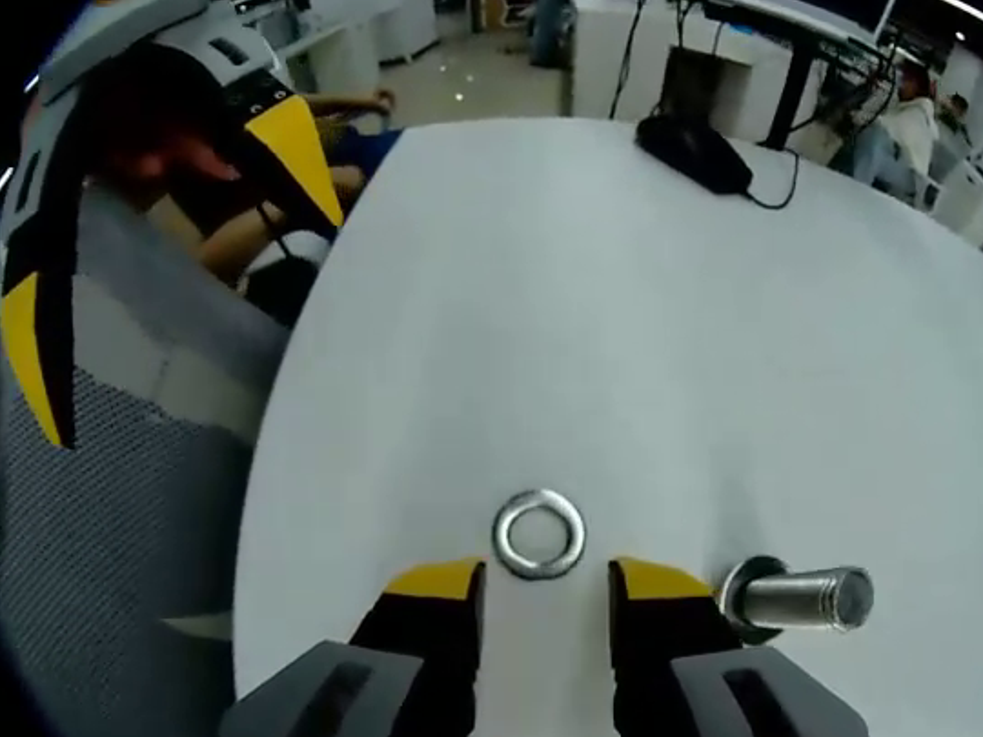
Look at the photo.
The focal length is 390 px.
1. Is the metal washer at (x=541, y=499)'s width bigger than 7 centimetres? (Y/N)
N
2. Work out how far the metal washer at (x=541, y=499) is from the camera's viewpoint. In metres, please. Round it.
0.15 metres
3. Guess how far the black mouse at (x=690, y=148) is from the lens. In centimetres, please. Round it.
24 centimetres
